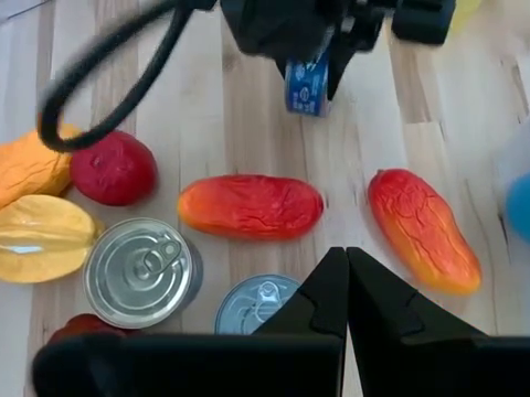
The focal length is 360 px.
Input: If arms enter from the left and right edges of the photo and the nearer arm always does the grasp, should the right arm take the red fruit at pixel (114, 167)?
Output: no
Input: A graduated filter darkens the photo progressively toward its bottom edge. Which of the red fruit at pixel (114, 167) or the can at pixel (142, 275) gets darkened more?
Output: the can
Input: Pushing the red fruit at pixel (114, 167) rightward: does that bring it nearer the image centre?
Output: yes
